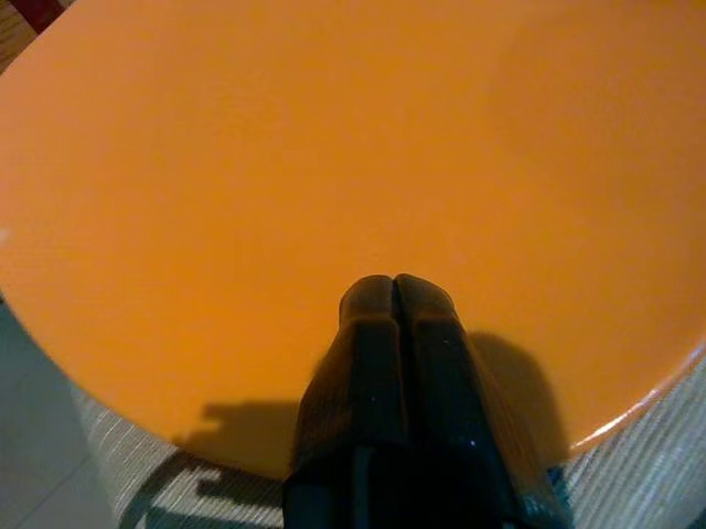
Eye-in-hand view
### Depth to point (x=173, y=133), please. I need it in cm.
16.7 cm.

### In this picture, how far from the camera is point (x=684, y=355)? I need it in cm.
9.5 cm.

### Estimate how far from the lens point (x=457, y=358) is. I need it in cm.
6.7 cm.

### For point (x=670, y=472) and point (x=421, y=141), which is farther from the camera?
Point (x=421, y=141).

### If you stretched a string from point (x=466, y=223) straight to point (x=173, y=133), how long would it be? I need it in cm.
11.6 cm.

